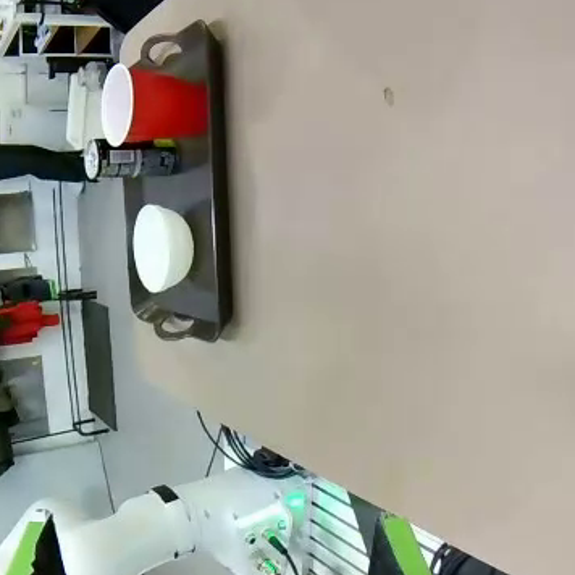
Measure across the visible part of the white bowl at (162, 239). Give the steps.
Physical size ≈ 10.2 cm
Edge pixels: (163, 207), (163, 289)
Size in the image = 289 − 207 = 82 px
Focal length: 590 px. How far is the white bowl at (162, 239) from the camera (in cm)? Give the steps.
Distance = focal length × physical size / size in the image = 590 × 10.2 / 82 = 73.4 cm
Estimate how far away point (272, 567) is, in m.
0.874
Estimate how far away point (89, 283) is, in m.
4.256
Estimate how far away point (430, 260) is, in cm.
41.6
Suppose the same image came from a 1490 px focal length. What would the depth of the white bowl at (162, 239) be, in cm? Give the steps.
Distance = focal length × physical size / size in the image = 1490 × 10.2 / 82 = 185.3 cm
